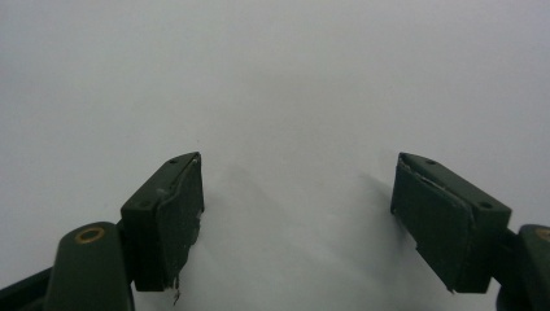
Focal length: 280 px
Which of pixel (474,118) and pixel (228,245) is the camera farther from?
pixel (474,118)

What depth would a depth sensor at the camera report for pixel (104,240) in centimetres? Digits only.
5.8

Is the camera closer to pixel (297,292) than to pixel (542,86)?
Yes

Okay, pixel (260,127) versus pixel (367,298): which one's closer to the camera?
pixel (367,298)

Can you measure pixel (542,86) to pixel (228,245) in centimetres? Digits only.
18.6

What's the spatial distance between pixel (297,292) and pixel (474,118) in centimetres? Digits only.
12.2

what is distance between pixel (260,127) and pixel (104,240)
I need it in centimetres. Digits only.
8.7

